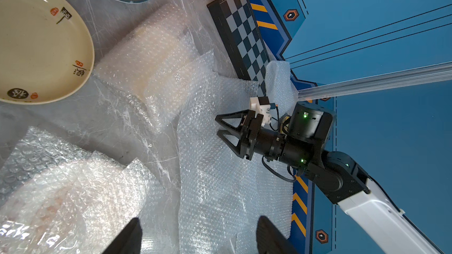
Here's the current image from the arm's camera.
Question: What is the lateral distance, with direction, from the gripper tips to the cream plate located at (15,38)? Roughly is fine.
Answer: 9 in left

Question: How much more forward travel do the fingers need to be level with the cream plate located at (15,38)? Roughly is fine.
Answer: Approximately 7 in

Question: In the wrist cam view, is the cream plate located at (15,38) up or down from where the gripper points, and by how much? Roughly is fine.
Answer: 3 in up

